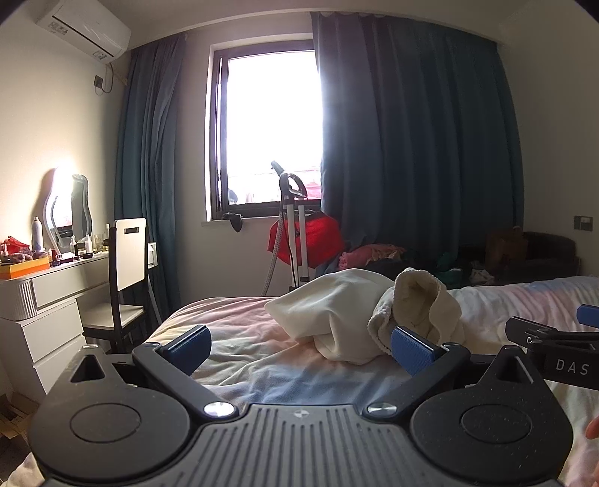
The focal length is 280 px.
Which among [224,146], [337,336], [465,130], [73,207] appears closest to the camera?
[337,336]

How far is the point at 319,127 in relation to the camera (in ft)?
6.168

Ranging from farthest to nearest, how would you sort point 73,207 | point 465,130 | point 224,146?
point 224,146, point 465,130, point 73,207

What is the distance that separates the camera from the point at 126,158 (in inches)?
71.00

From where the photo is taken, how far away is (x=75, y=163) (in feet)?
4.436

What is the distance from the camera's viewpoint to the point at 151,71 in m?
1.671

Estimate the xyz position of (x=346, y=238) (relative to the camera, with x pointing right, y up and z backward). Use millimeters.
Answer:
(287, 150, -1754)

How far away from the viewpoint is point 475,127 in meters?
1.614

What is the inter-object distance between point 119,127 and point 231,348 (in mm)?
2298

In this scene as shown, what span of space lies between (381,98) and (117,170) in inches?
83.67

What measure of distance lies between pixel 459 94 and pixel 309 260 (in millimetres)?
1746

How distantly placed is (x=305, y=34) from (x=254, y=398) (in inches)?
96.55

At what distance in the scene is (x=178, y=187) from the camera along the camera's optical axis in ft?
6.443

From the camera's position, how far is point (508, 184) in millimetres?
1618

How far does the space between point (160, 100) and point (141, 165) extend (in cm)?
54.7

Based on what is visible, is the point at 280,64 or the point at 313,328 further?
the point at 280,64

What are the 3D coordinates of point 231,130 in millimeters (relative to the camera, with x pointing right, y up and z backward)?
(-554, 1042, -1972)

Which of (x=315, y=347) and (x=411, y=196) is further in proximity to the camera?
(x=411, y=196)

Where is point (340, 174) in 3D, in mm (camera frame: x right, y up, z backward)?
(260, 586, -1775)

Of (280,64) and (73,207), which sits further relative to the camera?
(280,64)

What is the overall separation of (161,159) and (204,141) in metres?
0.377

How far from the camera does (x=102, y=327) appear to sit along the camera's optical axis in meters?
1.171

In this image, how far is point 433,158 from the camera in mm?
1691
